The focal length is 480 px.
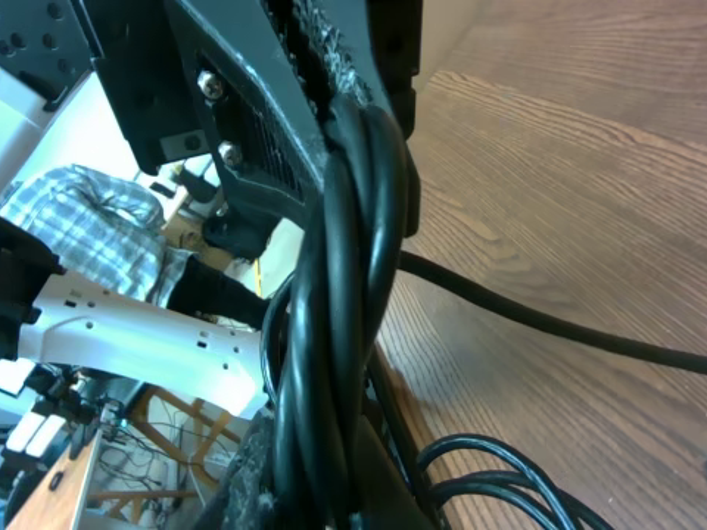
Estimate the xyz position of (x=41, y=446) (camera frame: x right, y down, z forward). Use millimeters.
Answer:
(-1104, 646, 1629)

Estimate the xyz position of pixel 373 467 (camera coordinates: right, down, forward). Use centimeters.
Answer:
(0.3, 3.0, 7.0)

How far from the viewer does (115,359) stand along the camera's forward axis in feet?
1.196

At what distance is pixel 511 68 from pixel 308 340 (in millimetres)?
736

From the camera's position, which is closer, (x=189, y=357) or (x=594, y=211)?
(x=189, y=357)

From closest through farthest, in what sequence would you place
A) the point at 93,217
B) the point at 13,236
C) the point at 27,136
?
the point at 27,136
the point at 13,236
the point at 93,217

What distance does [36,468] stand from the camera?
1.698 m

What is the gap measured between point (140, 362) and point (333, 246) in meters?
0.351

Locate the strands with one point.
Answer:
[342,295]

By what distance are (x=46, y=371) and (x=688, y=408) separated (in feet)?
5.558

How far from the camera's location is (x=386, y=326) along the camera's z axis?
61.8 centimetres

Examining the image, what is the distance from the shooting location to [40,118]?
0.229 meters

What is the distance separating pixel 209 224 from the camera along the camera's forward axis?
361.0 centimetres

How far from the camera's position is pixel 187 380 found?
38.5 centimetres

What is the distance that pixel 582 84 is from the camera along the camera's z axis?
1.849 feet

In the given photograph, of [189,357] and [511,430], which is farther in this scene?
[511,430]

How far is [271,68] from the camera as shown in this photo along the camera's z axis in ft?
0.319

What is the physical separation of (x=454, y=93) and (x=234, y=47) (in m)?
0.762
